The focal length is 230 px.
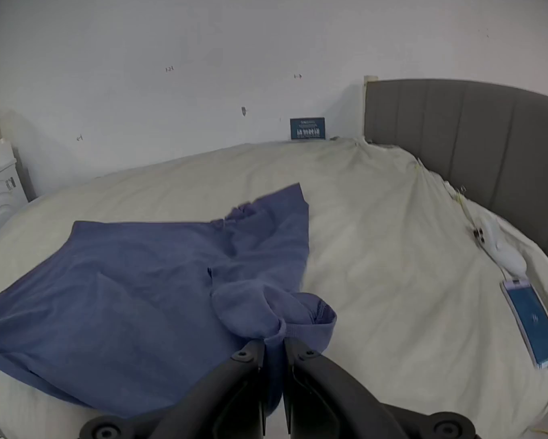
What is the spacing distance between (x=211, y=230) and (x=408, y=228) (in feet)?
1.125

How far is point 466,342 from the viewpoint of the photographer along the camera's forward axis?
0.171 metres

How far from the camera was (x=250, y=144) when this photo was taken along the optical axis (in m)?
1.092

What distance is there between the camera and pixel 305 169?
2.091 ft

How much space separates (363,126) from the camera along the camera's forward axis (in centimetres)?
101.2

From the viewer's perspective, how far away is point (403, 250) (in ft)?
1.038

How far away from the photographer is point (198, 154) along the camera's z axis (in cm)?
106.4

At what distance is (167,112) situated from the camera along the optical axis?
3.312 feet

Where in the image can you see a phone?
[531,321]

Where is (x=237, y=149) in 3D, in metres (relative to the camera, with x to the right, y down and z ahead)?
(-0.168, -0.326, 1.023)

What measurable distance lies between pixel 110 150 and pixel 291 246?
127.4 cm

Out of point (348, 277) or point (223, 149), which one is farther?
point (223, 149)

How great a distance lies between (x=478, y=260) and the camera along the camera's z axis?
271 mm

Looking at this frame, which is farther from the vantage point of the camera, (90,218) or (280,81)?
(280,81)

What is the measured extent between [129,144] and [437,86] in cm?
136.3

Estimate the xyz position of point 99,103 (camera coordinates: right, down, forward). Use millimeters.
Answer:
(-947, -658, 913)

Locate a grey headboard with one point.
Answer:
(519, 167)

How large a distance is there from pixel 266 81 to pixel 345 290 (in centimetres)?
105.5

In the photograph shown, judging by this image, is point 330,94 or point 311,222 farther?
point 330,94
